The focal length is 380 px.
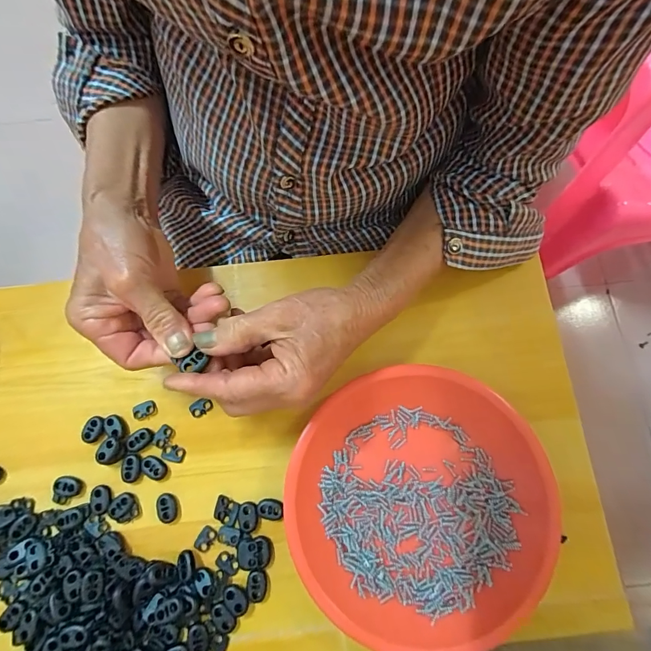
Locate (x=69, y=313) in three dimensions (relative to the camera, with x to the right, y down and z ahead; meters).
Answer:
(-0.169, -0.008, 0.255)

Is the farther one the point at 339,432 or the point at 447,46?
the point at 339,432

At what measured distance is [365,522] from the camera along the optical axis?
0.293 metres

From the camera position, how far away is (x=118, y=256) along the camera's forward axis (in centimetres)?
25.2

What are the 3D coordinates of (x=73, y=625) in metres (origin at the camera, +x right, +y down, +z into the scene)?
(-0.180, 0.215, 0.275)

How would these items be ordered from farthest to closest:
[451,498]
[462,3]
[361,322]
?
[451,498] > [361,322] > [462,3]

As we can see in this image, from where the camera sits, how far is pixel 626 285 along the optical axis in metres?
0.823

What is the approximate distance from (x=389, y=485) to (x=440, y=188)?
24.3 centimetres

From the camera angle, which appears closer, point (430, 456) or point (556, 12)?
point (556, 12)

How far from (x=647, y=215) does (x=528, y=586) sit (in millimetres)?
576

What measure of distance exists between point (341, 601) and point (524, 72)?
360mm

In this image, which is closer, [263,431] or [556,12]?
[556,12]

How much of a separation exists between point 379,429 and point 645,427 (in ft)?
2.574

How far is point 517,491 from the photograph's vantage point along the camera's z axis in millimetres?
288

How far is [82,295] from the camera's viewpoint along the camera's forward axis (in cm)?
25.3

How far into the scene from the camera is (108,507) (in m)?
0.301

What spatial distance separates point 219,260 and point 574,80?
308mm

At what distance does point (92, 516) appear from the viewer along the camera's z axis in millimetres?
302

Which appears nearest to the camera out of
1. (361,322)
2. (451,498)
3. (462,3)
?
(462,3)

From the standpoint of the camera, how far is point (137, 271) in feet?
0.830

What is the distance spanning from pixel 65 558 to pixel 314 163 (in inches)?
13.61

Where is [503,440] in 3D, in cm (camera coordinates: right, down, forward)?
(13.9, 9.0, 29.6)

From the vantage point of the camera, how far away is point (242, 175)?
12.05 inches
